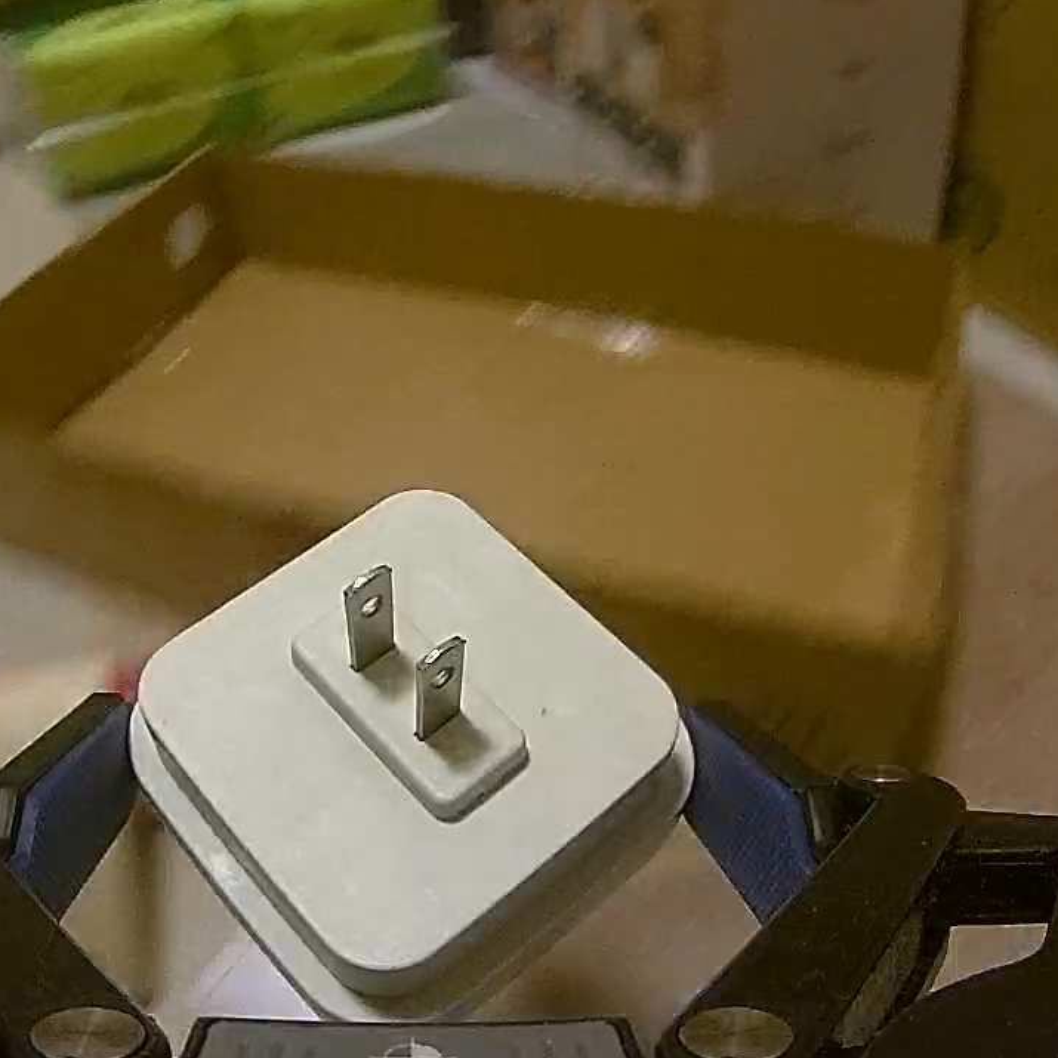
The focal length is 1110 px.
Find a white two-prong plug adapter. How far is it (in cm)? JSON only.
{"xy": [409, 759], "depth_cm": 11.1}
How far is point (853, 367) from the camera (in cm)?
42.5
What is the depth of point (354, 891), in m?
0.104
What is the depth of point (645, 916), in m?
0.258
